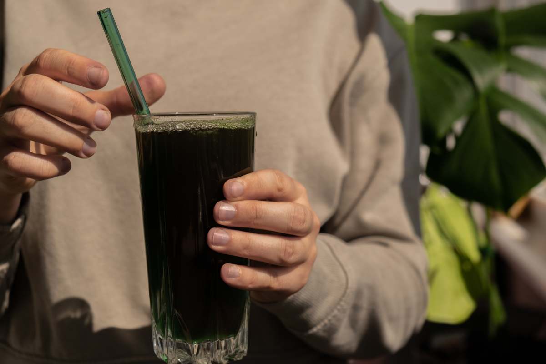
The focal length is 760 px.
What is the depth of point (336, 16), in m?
0.658
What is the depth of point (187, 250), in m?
0.478
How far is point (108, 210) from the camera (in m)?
0.608
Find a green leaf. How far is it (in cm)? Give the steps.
Pixel: (444, 276)
Endpoints: (423, 196), (455, 323)
Size in pixels = sqrt((455 - 423)^2 + (323 - 196)^2) = 131 px
Actual size ≈ 14.1 cm
Depth = focal length * actual size / size in pixels = 760 * 14.1 / 131 = 81.8 cm
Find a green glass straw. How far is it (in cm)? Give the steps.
Pixel: (123, 61)
Endpoints: (103, 8), (144, 114)
Size in pixels = sqrt((144 - 103)^2 + (114 - 8)^2) = 114 px
Actual size ≈ 6.9 cm
Depth = focal length * actual size / size in pixels = 760 * 6.9 / 114 = 46.0 cm
